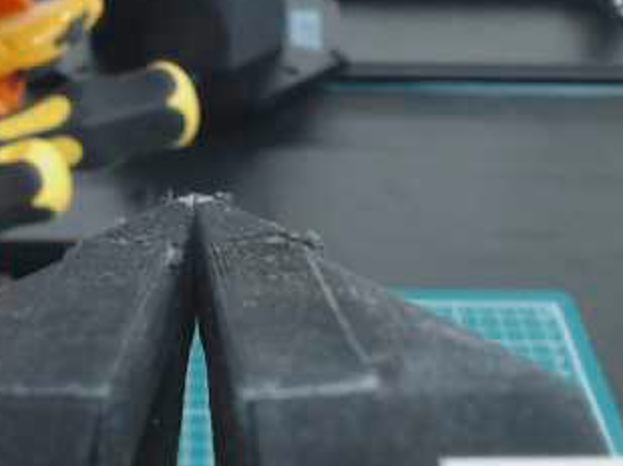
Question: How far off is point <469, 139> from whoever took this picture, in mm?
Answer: about 779mm

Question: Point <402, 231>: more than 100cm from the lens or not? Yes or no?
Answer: no

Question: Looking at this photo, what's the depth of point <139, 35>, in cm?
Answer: about 78.3cm

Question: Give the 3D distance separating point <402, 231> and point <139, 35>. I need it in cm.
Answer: about 21.7cm

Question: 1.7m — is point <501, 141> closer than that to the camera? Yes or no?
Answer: yes

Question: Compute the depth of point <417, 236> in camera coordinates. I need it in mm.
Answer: about 690mm

